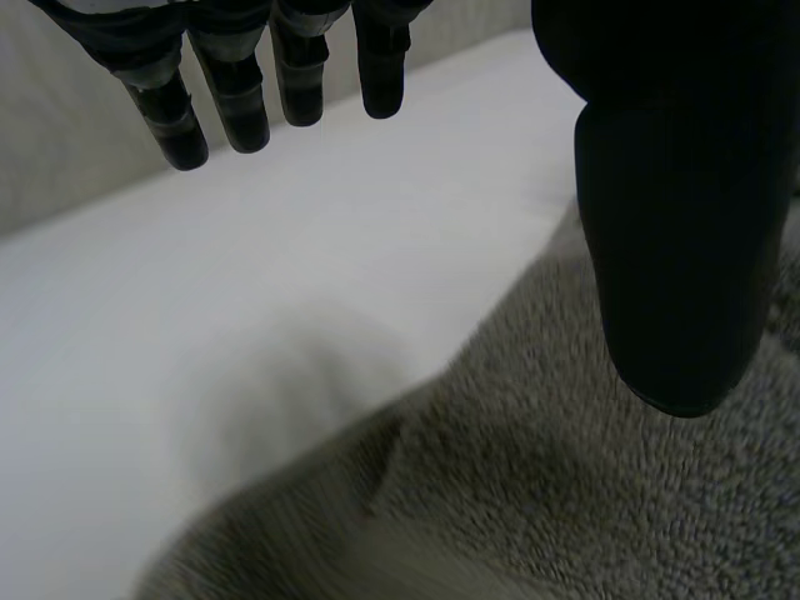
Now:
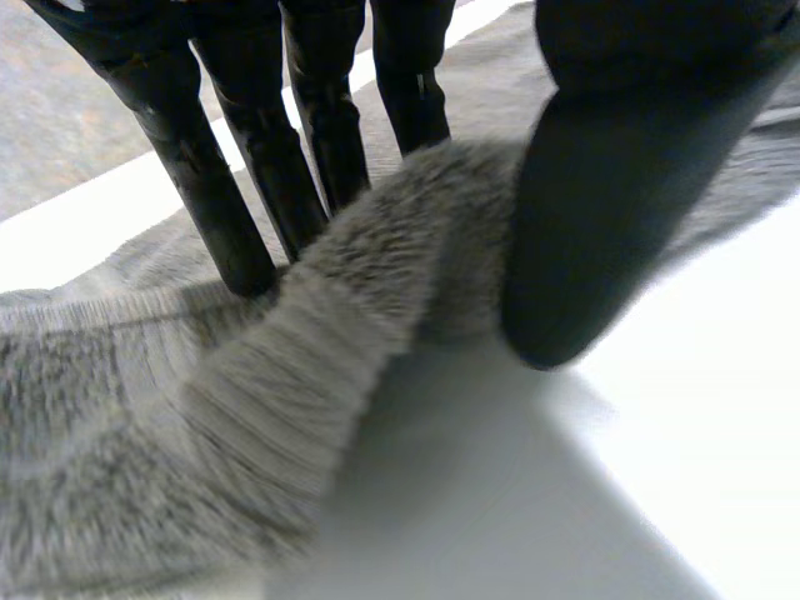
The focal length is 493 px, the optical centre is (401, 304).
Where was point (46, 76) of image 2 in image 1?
out of view
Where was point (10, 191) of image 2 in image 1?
out of view
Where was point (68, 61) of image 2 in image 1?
out of view
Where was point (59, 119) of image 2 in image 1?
out of view
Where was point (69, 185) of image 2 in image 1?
out of view
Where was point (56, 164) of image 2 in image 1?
out of view
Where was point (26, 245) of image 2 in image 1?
out of view
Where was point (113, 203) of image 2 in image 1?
out of view
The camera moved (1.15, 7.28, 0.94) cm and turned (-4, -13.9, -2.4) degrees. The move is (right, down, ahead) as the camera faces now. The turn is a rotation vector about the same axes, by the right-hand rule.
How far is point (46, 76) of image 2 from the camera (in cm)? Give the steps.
Match in image 1: out of view, so can't triangulate
Estimated depth ≈ 56.8 cm
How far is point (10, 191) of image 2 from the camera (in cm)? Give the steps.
Match in image 1: out of view, so can't triangulate
Estimated depth ≈ 60.0 cm
